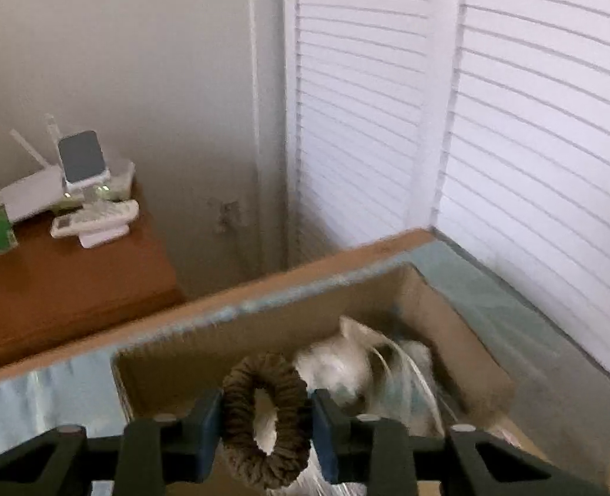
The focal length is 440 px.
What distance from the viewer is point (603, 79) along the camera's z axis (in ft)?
0.93

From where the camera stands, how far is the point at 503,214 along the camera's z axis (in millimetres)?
431

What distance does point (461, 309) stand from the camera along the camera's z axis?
0.39 meters

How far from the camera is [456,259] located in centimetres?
46.2

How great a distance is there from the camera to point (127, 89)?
731 mm

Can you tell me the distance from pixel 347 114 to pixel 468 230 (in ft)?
1.05

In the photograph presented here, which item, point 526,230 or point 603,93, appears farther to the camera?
point 526,230

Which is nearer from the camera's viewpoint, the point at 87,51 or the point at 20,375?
the point at 20,375

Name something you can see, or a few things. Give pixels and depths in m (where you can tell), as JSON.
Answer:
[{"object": "nightstand", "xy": [23, 288], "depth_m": 0.489}, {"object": "open cardboard box", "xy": [464, 335], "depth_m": 0.284}, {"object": "brown scrunchie", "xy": [265, 422]}]

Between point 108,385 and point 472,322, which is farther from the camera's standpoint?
point 472,322

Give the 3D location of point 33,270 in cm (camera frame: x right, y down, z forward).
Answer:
(-37.3, 2.3, 52.1)

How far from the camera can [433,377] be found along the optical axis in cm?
29.2

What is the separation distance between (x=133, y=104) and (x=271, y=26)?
0.31 m

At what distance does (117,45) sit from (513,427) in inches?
31.63

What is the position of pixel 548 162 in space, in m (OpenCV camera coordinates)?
(0.230, -0.085, 0.364)

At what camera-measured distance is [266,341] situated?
0.983 ft

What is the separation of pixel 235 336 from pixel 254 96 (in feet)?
2.28

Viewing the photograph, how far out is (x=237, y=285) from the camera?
1.09 m
